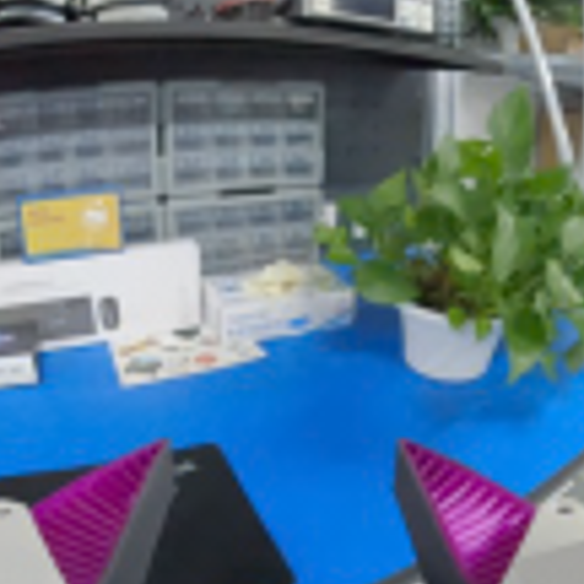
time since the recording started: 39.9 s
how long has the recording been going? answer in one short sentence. the recording has been going for 39.9 seconds.
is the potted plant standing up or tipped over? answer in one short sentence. the potted plant is standing upright.
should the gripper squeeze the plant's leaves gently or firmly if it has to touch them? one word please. gently
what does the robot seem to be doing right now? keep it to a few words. hovering open-jawed over a workbench
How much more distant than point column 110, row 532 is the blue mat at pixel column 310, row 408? approximately 47.3 cm
